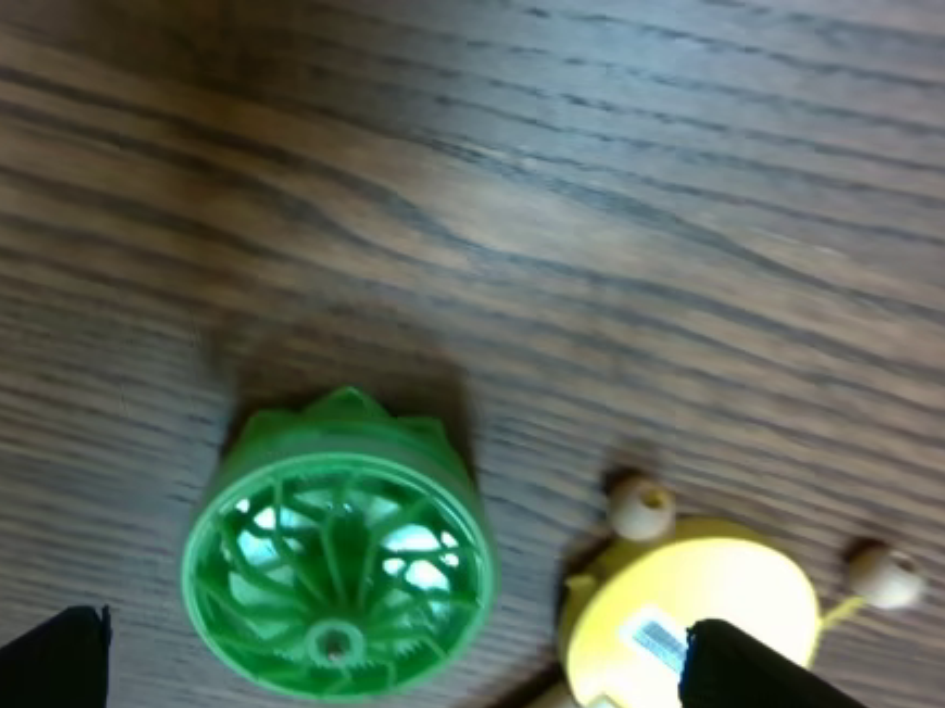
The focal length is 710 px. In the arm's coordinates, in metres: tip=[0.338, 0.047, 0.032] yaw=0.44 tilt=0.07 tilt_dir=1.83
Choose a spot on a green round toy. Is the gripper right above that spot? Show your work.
Green round toy: at (337, 572)
Spot straight below the gripper: (393, 584)
Gap right in the picture ≈ -0.008 m
Gap up in the picture ≈ 0.003 m
Picture right, in the arm's axes = (cos(yaw), sin(yaw)) = (cos(0.44), sin(0.44)) = (0.905, 0.426)
Picture up, in the arm's axes = (-sin(yaw), cos(yaw)) = (-0.426, 0.905)
Move = gap right × picture right + gap up × picture up = -0.008 × (0.905, 0.426) + 0.003 × (-0.426, 0.905) = (-0.009, -0.001) m
Goal = tip + move = (0.338, 0.047) + (-0.009, -0.001) = (0.329, 0.046) m
Length of the move = √((-0.009)² + (-0.001)²) = 0.009 m
Lined up (within 0.02 m)? 0.009 < 0.02, so yes
